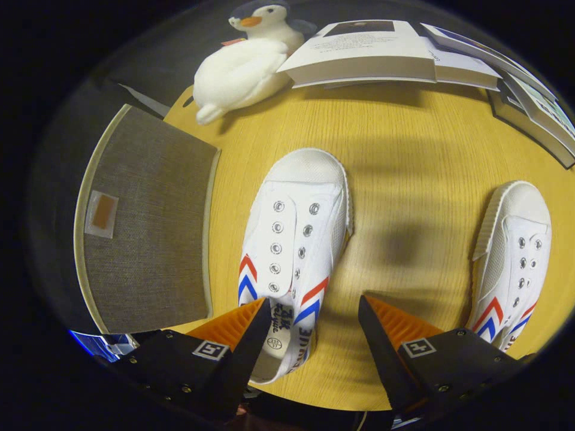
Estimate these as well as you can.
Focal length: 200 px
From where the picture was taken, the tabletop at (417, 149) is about 15.5 centimeters away.
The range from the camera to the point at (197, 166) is 23.9 centimeters.
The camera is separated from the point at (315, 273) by 12.6 centimeters.
